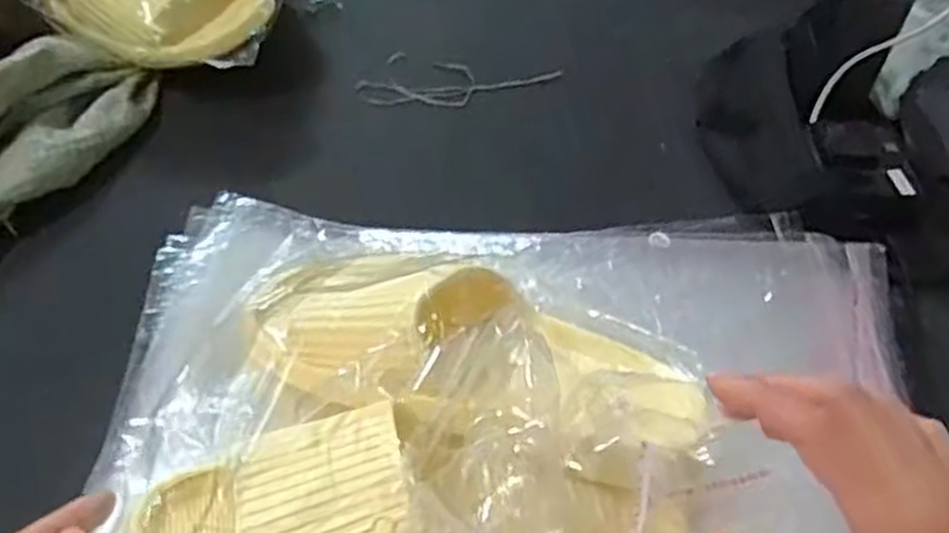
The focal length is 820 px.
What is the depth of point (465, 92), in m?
0.666
